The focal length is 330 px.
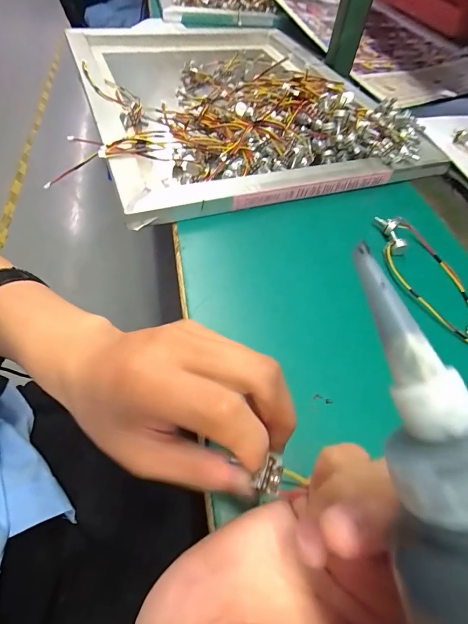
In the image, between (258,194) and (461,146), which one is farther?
(461,146)

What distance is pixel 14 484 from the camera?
26.1 cm

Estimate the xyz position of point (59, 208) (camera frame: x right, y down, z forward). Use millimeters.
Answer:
(-925, -549, 1751)

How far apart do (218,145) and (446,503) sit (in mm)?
407

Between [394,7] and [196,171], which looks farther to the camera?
[394,7]

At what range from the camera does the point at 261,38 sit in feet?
2.221

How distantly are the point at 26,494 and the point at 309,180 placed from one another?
1.295 ft

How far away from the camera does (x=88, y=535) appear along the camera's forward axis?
0.307 metres

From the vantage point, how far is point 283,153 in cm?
39.0

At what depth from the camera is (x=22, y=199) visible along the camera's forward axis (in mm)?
1733

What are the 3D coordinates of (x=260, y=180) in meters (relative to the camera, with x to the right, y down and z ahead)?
(0.028, -0.142, 0.357)

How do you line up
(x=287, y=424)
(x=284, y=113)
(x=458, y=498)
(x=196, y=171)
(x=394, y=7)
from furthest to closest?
(x=394, y=7) > (x=284, y=113) > (x=196, y=171) > (x=287, y=424) > (x=458, y=498)

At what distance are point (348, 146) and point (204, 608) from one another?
44.9cm

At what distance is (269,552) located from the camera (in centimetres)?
12.7

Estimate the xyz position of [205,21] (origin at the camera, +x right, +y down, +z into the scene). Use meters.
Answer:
(-0.062, -0.625, 0.712)

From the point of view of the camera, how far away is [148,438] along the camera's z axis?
0.162m

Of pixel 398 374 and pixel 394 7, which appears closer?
pixel 398 374

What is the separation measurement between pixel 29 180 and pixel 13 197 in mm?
248

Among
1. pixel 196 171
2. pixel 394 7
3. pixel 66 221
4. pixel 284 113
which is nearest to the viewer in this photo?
pixel 196 171

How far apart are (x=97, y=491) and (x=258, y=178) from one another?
0.361 m

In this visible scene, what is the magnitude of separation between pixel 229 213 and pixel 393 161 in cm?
21.6

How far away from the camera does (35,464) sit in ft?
0.907

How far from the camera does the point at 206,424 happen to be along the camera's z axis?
0.408ft
